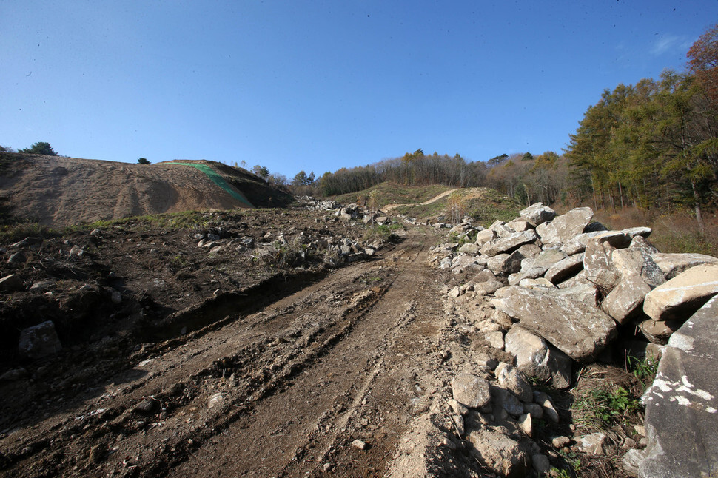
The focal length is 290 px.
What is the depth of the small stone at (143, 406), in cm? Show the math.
Edge pixels: (136, 411), (155, 399)
True span ≈ 21.6 cm
Span in pixels = √((155 − 136)² + (411 − 399)²) = 22 px
Distance = focal length × true span ÷ span in pixels = 290 × 21.6 ÷ 22 = 284.7 cm
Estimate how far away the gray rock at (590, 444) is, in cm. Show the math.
Edge pixels: (573, 438), (606, 438)
True span ≈ 27.2 cm
Span in pixels = 606 − 573 = 33 px
Distance = focal length × true span ÷ span in pixels = 290 × 27.2 ÷ 33 = 239.0 cm
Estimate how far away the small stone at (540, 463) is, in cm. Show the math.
Edge pixels: (539, 453), (539, 474)
True span ≈ 16.5 cm
Span in pixels = 474 − 453 = 21 px
Distance = focal length × true span ÷ span in pixels = 290 × 16.5 ÷ 21 = 227.9 cm
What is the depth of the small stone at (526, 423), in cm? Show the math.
Edge pixels: (528, 413), (531, 437)
True span ≈ 21.5 cm
Span in pixels = √((531 − 528)² + (437 − 413)²) = 24 px
Distance = focal length × true span ÷ span in pixels = 290 × 21.5 ÷ 24 = 259.8 cm
